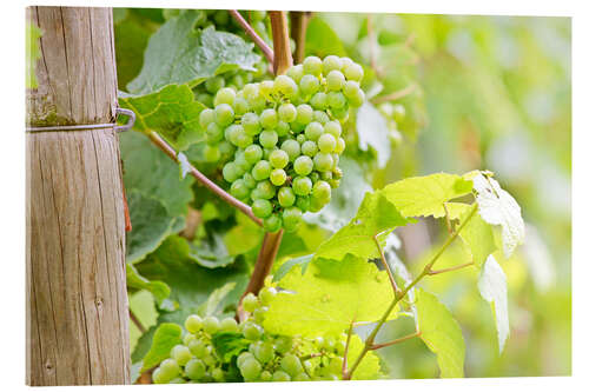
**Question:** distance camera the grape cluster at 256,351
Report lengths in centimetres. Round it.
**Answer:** about 78 centimetres

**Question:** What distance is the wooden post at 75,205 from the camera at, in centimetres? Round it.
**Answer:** about 75 centimetres

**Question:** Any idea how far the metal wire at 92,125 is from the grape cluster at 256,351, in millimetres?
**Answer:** about 226 millimetres

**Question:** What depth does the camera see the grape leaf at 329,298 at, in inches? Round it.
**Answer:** about 31 inches

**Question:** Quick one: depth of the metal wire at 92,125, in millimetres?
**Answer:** about 749 millimetres

